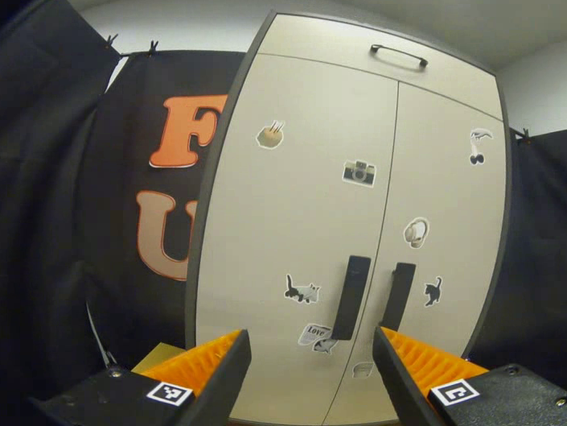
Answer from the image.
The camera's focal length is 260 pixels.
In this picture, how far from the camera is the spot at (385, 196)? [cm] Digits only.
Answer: 35.3
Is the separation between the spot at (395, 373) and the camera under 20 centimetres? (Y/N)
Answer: Y.
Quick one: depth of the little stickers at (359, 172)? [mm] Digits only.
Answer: 355
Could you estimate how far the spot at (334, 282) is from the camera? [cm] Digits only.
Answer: 34.9
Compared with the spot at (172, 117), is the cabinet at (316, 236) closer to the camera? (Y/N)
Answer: Y.
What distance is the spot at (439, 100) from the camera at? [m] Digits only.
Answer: 0.360
